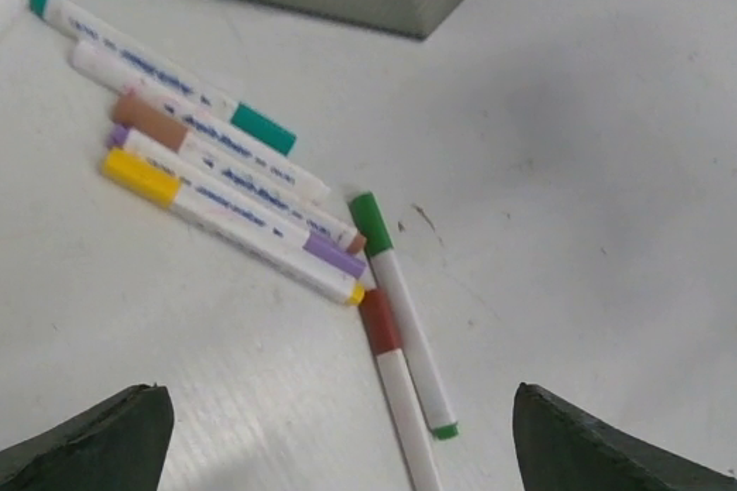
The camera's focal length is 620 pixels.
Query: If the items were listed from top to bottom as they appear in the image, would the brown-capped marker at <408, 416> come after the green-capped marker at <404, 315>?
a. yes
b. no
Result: a
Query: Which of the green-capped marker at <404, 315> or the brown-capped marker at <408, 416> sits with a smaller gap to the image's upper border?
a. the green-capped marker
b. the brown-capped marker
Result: a
